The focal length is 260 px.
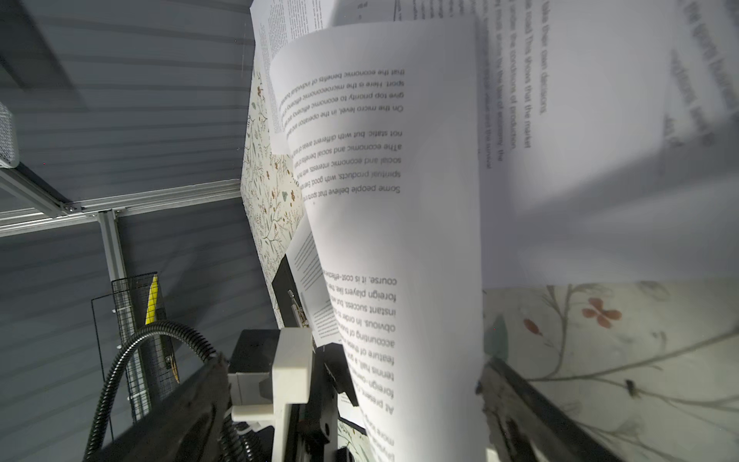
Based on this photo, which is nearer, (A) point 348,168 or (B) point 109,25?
(A) point 348,168

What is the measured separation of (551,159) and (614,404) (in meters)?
0.105

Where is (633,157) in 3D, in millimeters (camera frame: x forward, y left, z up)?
(93, -100, 23)

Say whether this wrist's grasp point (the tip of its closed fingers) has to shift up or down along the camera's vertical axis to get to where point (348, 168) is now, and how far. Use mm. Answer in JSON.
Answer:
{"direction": "up", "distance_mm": 76}

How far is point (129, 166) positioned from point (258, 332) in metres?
0.746

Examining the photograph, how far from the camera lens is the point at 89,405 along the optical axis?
2.099 ft

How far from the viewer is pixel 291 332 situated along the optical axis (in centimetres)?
16.4

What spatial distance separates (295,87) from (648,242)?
0.165 metres

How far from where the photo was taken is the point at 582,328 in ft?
0.389

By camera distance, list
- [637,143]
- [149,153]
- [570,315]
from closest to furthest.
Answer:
[637,143] → [570,315] → [149,153]

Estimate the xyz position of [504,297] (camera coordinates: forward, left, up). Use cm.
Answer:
(14.7, -8.4, -3.9)

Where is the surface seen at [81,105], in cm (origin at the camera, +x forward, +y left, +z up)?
(46.5, 49.7, 20.2)

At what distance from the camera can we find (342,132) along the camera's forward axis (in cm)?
12.8

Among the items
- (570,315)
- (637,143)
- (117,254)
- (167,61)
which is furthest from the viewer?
(117,254)

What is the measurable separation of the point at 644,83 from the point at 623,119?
11 mm

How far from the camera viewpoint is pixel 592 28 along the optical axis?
0.312 feet

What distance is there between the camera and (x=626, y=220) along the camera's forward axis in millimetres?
98

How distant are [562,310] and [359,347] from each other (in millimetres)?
99

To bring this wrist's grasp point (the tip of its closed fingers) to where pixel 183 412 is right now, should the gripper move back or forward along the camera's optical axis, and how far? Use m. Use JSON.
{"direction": "back", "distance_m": 0.026}

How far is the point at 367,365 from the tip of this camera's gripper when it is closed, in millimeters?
22

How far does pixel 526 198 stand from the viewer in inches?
4.98

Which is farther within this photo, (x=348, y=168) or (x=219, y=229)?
(x=219, y=229)

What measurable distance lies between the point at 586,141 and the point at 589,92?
17 mm

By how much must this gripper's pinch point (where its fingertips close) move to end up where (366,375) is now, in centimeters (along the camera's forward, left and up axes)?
(2.0, -0.5, -1.2)

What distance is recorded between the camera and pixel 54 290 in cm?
66.9

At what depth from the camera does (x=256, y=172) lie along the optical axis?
24.64 inches
